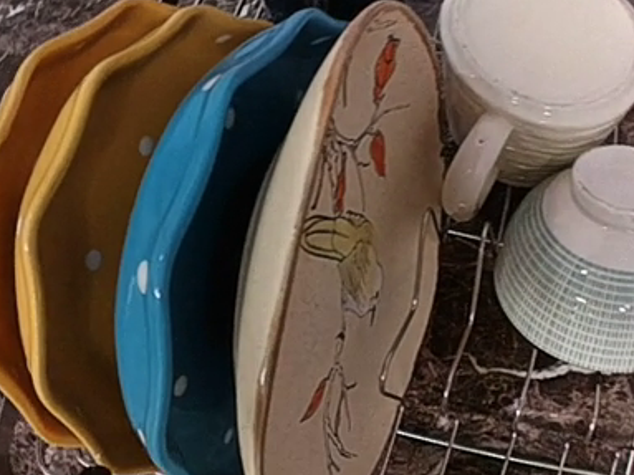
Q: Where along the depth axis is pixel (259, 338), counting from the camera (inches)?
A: 5.1
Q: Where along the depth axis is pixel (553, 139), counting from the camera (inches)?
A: 9.1
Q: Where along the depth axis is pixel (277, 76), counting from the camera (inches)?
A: 6.1
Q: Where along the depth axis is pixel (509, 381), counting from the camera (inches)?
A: 11.7
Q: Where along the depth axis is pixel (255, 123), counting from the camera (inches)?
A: 5.9
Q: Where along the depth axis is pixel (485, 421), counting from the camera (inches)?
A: 11.6
